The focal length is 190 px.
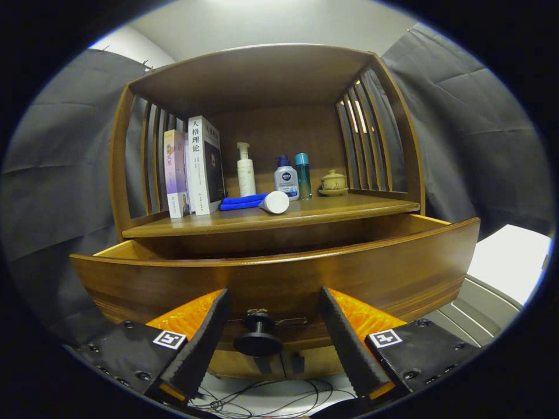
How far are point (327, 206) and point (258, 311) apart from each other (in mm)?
246

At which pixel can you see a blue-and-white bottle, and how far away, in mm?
[286,178], 488 mm

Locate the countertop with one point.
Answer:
(360,205)

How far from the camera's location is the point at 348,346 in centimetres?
6.8

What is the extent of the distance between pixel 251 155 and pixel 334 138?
0.910 feet

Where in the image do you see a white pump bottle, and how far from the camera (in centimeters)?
(245, 170), 49.7 centimeters

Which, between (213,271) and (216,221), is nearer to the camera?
(213,271)

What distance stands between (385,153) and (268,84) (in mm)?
353

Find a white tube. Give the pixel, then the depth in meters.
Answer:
(274, 202), 0.291 meters

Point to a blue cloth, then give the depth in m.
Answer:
[244, 200], 0.445 m

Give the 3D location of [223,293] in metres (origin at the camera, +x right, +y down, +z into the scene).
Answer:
(-0.043, 0.073, 0.127)

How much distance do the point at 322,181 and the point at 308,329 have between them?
1.456 ft

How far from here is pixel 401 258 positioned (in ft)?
0.456

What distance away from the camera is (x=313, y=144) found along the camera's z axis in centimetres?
57.1

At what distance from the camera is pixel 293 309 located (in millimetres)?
140

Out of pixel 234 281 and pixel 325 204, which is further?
pixel 325 204

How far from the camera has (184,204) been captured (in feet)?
1.373

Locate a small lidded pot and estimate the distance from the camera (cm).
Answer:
[333, 181], 49.5 cm

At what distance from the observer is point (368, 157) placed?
43.0 cm

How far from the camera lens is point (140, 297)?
0.136 m

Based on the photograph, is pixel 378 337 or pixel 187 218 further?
pixel 187 218

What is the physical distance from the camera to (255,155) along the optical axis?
581mm

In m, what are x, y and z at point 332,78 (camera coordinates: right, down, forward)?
(0.138, -0.392, 0.368)
